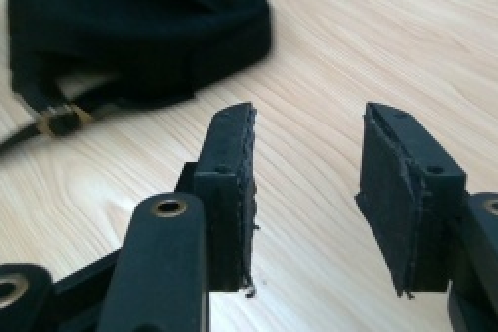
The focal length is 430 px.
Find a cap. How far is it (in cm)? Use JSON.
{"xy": [141, 10], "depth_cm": 27.4}
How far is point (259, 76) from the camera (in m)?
0.312
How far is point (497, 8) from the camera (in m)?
0.392
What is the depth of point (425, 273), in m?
0.079
